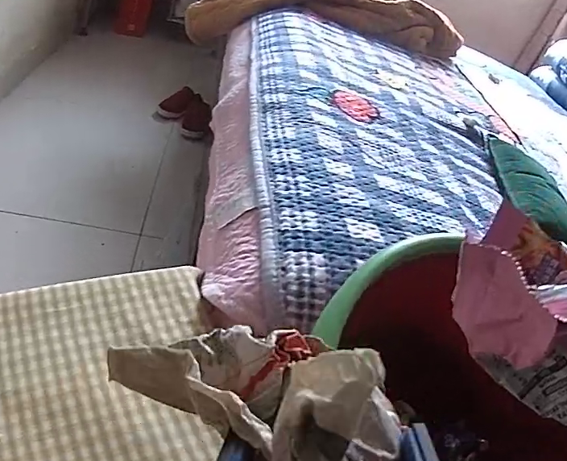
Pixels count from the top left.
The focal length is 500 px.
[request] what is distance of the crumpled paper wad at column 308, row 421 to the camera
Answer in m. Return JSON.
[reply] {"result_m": 0.10}
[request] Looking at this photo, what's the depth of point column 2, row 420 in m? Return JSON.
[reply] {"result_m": 0.27}
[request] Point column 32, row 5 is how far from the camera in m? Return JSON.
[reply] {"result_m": 1.43}
